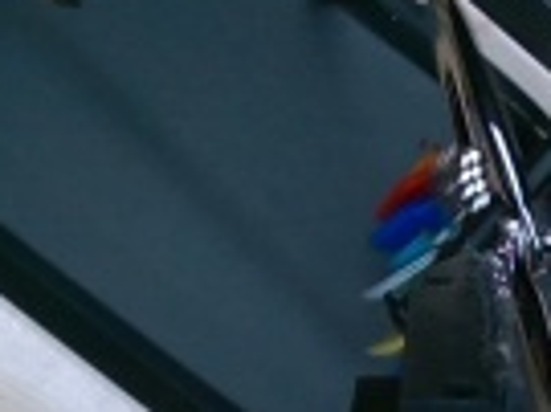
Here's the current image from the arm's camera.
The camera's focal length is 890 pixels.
pixel (320, 132) camera range - 12.3 in
Euclidean pixel (189, 152)–pixel (124, 226) - 1.4 in
distance from camera to pixel (357, 83) - 12.2 in
pixel (234, 181) observed depth - 12.5 in
depth of pixel (189, 152) - 12.7 in
pixel (42, 91) to pixel (185, 95) straight line - 2.0 in
